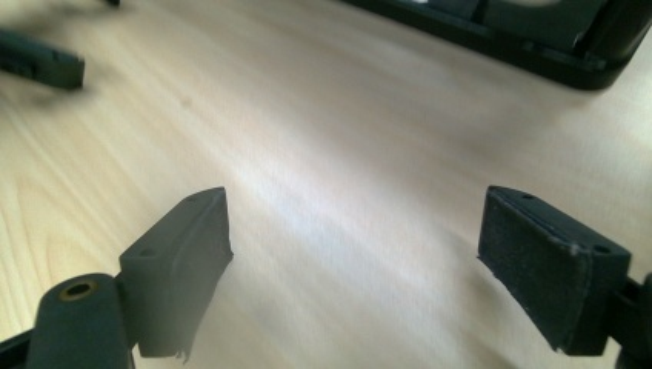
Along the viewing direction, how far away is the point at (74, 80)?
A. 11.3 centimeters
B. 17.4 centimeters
B. 17.4 centimeters
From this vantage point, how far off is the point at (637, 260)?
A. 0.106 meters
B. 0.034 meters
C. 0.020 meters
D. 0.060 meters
A. 0.106 meters
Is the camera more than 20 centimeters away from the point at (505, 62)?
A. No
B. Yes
A. No
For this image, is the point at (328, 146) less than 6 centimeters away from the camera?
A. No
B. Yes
A. No
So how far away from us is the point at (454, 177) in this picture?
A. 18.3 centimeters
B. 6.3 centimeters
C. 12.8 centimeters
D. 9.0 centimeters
C. 12.8 centimeters
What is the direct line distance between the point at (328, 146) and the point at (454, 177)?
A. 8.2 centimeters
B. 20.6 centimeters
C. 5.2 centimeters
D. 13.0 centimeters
C. 5.2 centimeters
